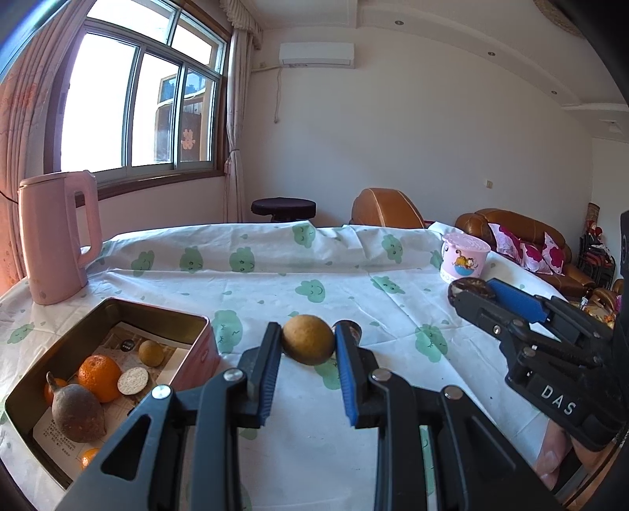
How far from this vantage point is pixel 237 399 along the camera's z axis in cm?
7.2

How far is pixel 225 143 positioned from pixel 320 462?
8.230 feet

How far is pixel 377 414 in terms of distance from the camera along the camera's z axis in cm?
6.6

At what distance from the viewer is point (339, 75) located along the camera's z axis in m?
1.916

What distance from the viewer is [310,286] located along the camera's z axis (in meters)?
0.369

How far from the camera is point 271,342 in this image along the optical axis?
0.331 feet

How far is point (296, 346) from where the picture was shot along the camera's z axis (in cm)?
10.7

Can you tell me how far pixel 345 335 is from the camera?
0.106 m

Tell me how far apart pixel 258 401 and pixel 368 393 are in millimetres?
38

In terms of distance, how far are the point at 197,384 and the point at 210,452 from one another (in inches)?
5.67

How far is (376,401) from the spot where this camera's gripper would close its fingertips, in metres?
0.065

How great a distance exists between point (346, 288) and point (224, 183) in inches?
87.61

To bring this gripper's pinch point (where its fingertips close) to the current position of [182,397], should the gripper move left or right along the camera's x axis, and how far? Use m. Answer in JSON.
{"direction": "left", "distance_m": 0.044}

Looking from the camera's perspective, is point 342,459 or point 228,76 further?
point 228,76

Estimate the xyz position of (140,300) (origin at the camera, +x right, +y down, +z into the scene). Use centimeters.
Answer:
(-24.3, 4.6, 28.6)

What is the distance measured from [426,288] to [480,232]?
2.224 m

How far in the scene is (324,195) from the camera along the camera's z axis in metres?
2.460

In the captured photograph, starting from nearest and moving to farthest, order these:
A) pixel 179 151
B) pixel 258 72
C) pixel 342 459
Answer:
1. pixel 342 459
2. pixel 179 151
3. pixel 258 72

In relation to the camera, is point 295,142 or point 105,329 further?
point 295,142

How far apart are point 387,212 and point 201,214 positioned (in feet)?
4.926

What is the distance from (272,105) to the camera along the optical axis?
2.134m

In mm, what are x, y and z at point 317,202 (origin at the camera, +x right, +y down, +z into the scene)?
(100, -707, 2494)

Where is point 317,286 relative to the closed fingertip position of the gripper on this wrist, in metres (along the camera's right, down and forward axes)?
(0.015, -0.008, 0.243)

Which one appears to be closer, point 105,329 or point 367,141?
point 105,329

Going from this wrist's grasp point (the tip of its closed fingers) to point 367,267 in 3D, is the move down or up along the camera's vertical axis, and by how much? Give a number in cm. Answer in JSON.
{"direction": "up", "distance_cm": 3.8}

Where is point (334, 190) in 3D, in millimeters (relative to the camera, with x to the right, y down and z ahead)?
(285, -831, 2426)

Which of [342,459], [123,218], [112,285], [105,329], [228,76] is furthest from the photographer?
[228,76]
